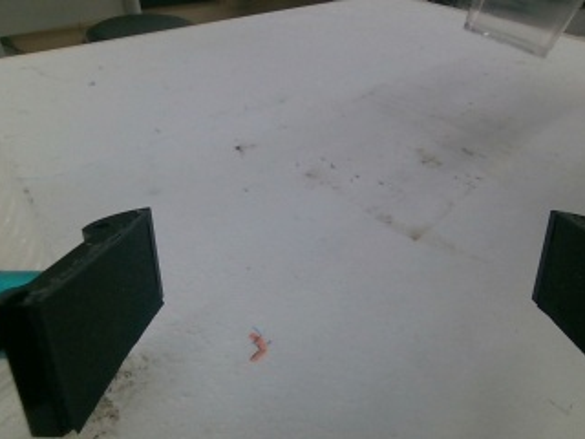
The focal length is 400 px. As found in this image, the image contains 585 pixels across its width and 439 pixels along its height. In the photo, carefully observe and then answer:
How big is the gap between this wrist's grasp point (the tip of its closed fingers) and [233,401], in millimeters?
61

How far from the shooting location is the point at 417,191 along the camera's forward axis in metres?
0.22

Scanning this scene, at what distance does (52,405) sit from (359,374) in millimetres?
97

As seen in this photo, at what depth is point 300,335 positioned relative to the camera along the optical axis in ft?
0.47

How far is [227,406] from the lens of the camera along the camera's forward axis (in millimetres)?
124

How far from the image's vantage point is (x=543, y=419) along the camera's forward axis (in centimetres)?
12.2

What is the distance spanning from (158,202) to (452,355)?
0.495ft

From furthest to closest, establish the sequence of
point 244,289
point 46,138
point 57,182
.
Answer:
point 46,138 > point 57,182 > point 244,289

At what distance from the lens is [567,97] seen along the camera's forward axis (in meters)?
0.34

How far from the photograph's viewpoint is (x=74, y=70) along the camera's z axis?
33.4cm

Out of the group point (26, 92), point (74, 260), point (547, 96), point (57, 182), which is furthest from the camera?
point (547, 96)

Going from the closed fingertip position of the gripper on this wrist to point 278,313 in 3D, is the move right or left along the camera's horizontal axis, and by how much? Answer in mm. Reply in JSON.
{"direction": "left", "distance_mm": 20}

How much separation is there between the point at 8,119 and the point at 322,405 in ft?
0.88

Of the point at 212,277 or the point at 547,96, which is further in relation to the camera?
the point at 547,96

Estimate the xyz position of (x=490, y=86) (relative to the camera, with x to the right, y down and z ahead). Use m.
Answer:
(0.178, -0.119, 0.346)

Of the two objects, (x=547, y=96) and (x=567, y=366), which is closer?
(x=567, y=366)

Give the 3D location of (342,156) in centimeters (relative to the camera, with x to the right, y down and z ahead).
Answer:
(3.1, -3.9, 24.3)

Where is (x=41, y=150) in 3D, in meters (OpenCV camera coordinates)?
(-0.145, -0.040, 0.235)

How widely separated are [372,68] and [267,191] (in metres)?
0.22

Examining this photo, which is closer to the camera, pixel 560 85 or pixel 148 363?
pixel 148 363

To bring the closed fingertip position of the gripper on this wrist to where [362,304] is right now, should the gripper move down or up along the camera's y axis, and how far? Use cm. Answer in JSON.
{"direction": "down", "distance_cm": 2.6}

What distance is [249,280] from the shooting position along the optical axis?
16.4 centimetres

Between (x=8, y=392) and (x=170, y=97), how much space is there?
236 mm

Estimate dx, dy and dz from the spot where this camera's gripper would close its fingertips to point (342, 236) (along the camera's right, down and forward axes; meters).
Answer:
(0.009, 0.001, 0.073)

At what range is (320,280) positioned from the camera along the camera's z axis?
0.542 feet

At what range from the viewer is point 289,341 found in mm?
143

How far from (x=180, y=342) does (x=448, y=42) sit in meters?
0.45
